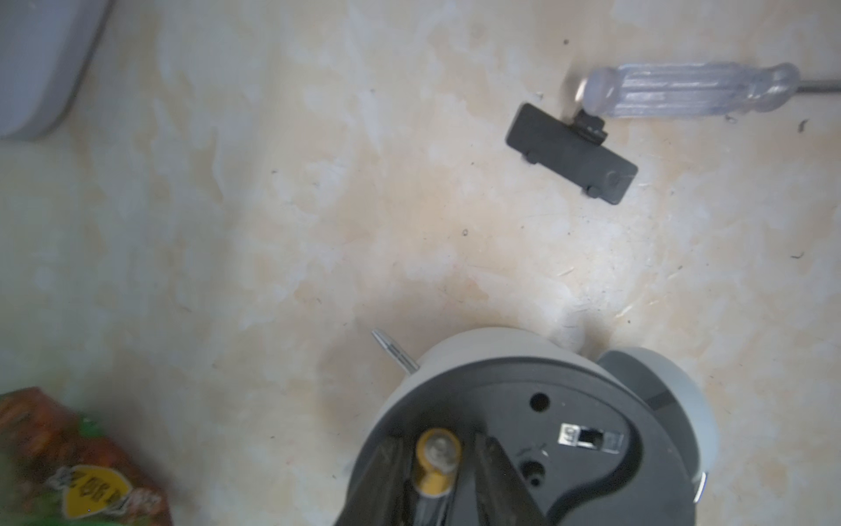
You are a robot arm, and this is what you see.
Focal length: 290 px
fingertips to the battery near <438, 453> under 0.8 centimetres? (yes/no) no
